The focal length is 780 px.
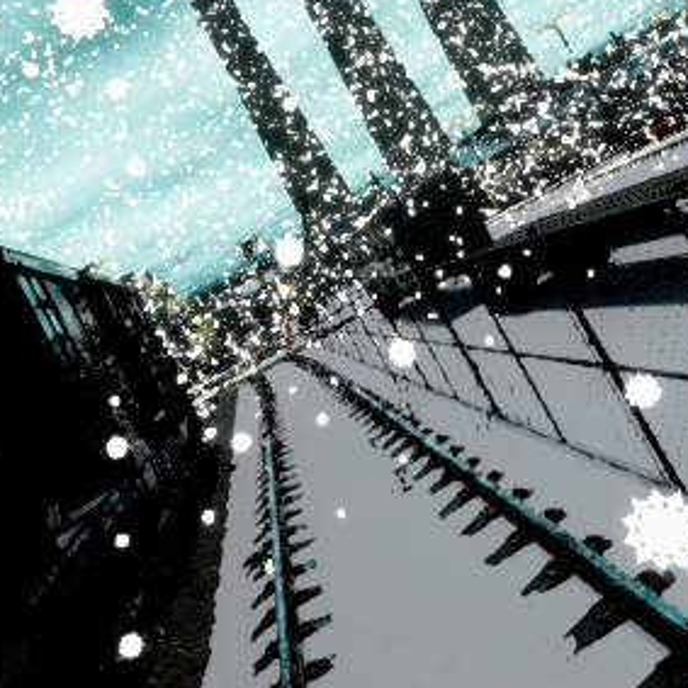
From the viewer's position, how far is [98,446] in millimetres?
10260

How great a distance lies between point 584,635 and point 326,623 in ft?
8.74

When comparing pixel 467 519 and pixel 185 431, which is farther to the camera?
pixel 185 431

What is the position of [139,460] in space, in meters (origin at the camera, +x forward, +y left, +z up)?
(12.05, 3.04, -1.64)

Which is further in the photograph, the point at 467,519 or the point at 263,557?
the point at 263,557

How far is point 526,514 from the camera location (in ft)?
20.1

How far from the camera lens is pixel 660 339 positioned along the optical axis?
10518 millimetres

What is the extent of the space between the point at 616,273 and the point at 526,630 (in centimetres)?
1321

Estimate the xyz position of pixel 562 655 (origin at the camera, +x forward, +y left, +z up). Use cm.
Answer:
(472, -121, -167)

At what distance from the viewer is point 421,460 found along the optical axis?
9.84 m

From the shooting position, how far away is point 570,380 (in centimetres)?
1017

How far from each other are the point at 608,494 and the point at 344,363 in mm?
18759

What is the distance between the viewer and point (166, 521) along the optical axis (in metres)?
14.5

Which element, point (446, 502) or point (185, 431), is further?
point (185, 431)

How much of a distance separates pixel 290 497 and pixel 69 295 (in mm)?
4935

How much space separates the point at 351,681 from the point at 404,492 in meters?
2.89

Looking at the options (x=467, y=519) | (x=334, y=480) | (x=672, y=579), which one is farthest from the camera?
(x=334, y=480)

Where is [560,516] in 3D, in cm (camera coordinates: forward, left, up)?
(622, -163, -124)

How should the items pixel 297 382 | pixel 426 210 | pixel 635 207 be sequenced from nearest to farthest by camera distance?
pixel 635 207 < pixel 426 210 < pixel 297 382

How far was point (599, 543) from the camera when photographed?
5469mm

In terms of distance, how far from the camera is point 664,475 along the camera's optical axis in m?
6.16

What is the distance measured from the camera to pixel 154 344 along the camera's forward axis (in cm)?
2001

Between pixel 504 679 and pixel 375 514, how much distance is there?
4124 mm
